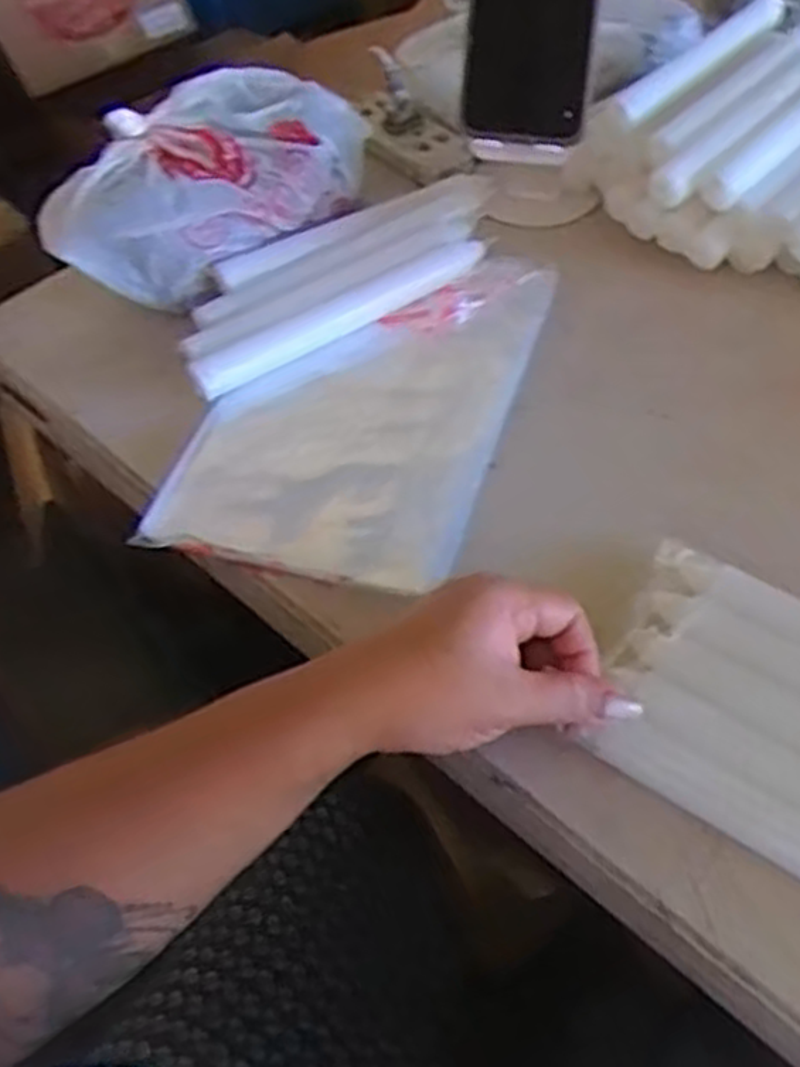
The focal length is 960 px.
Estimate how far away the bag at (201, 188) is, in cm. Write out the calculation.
Edge pixels: (65, 263), (336, 93)
Actual span: about 19.7 cm
Span in pixels = sqrt((336 - 65)^2 + (263 - 93)^2) = 320 px
Distance = focal length * actual span / span in pixels = 960 * 19.7 / 320 = 59.1 cm
